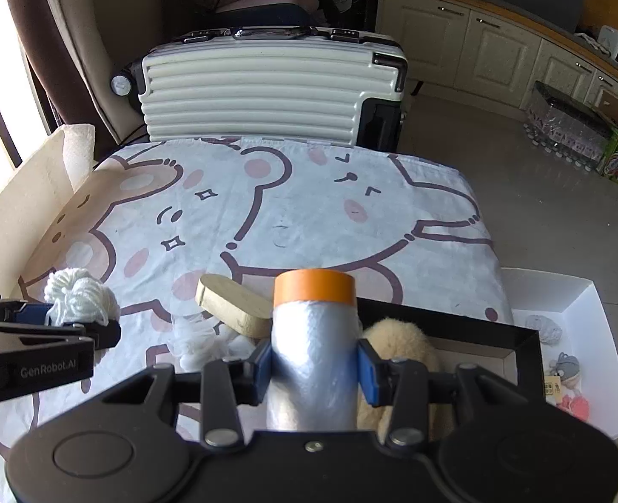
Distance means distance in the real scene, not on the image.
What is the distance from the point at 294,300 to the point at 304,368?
1.14 inches

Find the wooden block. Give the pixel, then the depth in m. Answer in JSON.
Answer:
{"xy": [234, 307], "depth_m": 0.287}

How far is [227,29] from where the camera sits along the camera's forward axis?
0.47 metres

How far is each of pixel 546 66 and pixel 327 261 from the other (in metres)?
1.42

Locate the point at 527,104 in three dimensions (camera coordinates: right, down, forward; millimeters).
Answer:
(981, -682, 1070)

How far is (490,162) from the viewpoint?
88.7 cm

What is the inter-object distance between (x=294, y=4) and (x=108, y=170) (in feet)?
1.71

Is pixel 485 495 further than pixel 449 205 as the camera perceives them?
No

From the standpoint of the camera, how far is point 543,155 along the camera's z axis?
0.99 metres

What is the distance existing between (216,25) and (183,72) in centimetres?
25.6

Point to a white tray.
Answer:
[591,314]

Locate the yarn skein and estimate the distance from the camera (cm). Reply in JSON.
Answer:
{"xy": [79, 299], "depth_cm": 15.0}

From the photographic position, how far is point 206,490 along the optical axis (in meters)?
0.04

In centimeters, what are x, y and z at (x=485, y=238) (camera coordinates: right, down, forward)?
(26.2, -2.2, 41.9)

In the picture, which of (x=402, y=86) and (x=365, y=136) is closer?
(x=402, y=86)

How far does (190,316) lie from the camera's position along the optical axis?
1.061 feet

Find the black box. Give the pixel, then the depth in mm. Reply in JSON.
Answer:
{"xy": [519, 339], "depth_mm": 261}

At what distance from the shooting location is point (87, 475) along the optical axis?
35 mm

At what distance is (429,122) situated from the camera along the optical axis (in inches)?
40.56

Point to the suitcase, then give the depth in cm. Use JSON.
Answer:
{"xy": [264, 88], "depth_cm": 47.7}

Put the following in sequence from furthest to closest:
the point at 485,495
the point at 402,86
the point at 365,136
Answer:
the point at 365,136
the point at 402,86
the point at 485,495

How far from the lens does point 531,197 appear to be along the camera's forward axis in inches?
31.03
